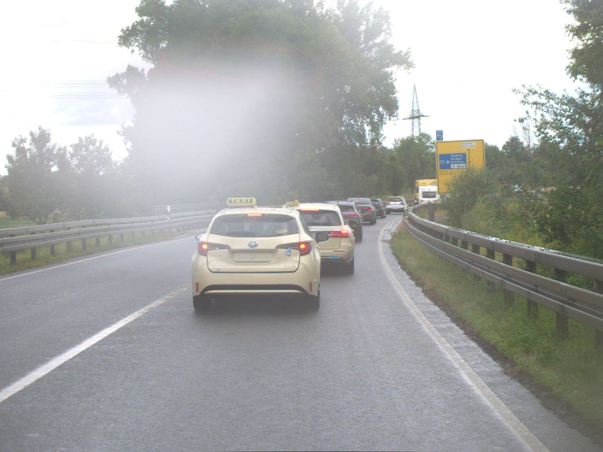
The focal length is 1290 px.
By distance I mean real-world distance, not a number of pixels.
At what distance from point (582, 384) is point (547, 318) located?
3.94m

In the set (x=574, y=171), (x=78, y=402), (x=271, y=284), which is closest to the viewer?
(x=78, y=402)

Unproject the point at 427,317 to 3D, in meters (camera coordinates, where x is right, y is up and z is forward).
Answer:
(1.67, -1.21, 17.13)

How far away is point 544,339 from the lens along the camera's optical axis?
41.2 ft

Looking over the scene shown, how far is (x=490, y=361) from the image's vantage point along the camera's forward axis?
41.6ft

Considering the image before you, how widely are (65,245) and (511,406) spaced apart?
26482mm

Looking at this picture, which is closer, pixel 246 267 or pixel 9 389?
pixel 9 389

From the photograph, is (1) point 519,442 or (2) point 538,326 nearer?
(1) point 519,442

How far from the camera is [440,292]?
2105 centimetres

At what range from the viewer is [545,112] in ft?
83.0

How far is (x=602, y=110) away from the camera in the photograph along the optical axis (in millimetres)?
23838

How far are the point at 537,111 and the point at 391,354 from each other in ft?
42.4

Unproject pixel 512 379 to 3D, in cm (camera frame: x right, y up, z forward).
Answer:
(186, -135, 1138)

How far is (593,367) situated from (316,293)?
614 centimetres

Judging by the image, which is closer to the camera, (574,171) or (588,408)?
(588,408)

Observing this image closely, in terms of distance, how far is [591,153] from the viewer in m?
23.4

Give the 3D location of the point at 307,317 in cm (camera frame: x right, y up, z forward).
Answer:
(8, -121, 1714)

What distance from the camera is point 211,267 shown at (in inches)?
671

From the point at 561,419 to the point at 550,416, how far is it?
13 centimetres

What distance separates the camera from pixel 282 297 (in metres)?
17.2

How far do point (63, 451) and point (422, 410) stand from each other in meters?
2.95

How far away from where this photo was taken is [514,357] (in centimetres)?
1236

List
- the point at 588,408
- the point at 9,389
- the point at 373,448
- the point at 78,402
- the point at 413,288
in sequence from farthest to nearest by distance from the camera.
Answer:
the point at 413,288 → the point at 9,389 → the point at 78,402 → the point at 588,408 → the point at 373,448
